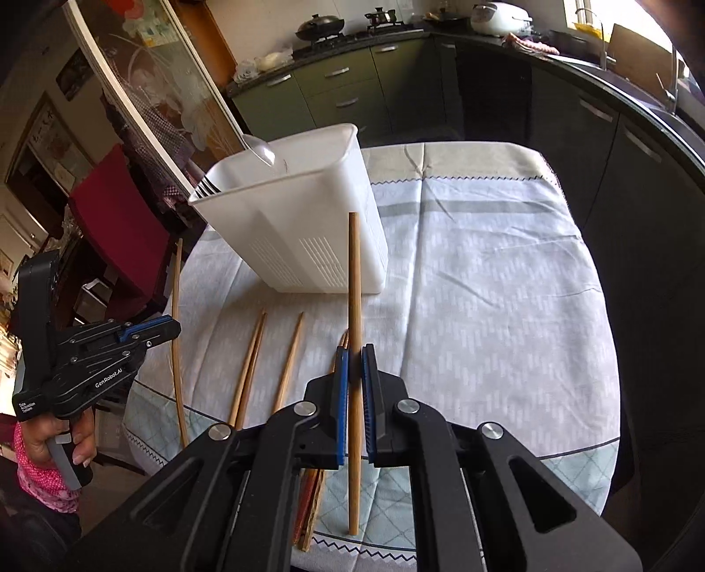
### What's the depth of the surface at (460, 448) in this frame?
~6.6 centimeters

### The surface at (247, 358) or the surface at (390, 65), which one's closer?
the surface at (247, 358)

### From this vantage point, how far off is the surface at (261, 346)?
~28.6 centimeters

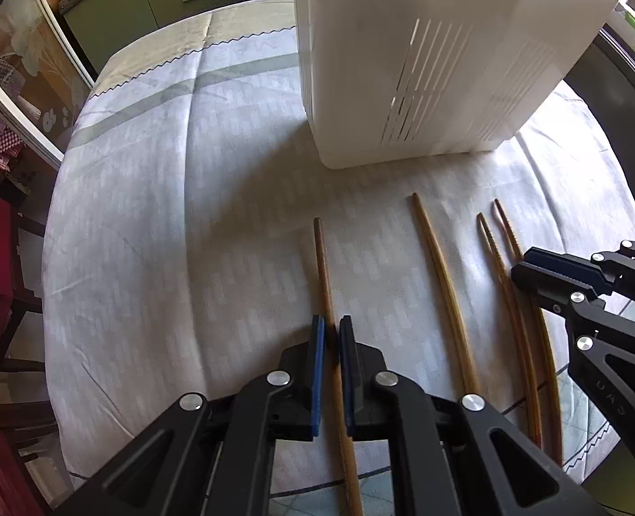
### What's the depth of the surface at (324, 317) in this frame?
~13.0 centimeters

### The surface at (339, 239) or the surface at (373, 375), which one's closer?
the surface at (373, 375)

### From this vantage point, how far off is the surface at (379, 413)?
~6.8 centimeters

